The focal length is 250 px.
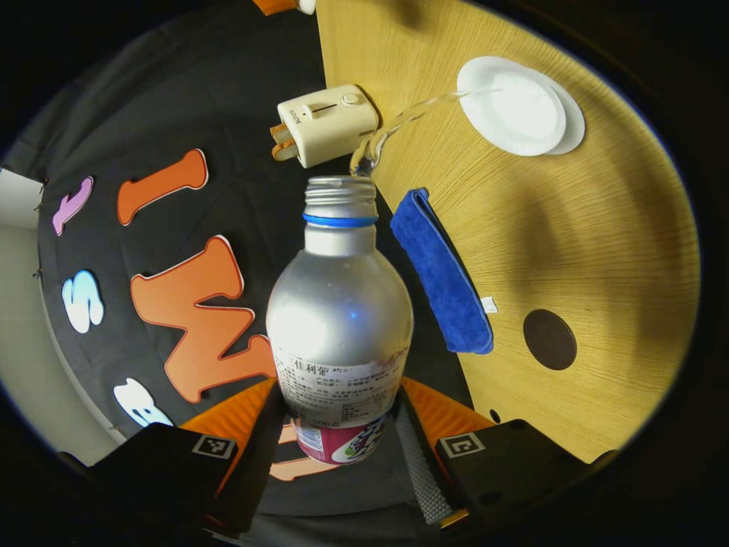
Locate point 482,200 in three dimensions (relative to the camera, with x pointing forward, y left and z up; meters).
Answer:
(0.274, -0.154, 0.106)

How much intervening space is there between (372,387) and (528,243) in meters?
0.247

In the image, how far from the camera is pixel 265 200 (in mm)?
491

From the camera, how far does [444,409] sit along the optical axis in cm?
9.9

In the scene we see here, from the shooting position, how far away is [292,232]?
1.728 feet

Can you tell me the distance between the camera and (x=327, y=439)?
0.098m

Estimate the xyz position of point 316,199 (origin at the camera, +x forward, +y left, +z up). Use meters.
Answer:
(0.080, 0.016, 0.030)

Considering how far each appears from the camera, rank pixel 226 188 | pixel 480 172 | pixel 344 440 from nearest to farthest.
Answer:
pixel 344 440 < pixel 480 172 < pixel 226 188

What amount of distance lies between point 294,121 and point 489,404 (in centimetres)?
79.7

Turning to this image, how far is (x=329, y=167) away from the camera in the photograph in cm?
52.9

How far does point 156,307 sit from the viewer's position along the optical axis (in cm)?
43.9

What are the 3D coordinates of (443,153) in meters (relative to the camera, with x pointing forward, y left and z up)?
(0.293, -0.116, 0.191)

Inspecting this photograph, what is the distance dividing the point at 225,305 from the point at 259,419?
18.80 inches

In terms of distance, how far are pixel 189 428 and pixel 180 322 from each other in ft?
1.761

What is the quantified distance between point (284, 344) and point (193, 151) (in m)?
0.637

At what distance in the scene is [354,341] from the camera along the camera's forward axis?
0.079m

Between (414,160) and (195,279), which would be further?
(195,279)

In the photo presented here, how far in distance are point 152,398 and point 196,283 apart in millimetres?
456

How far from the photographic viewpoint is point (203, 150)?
0.430 metres

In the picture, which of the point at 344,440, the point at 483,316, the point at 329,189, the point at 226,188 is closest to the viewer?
the point at 329,189

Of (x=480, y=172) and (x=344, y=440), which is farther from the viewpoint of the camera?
(x=480, y=172)

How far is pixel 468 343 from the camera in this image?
41.8 cm
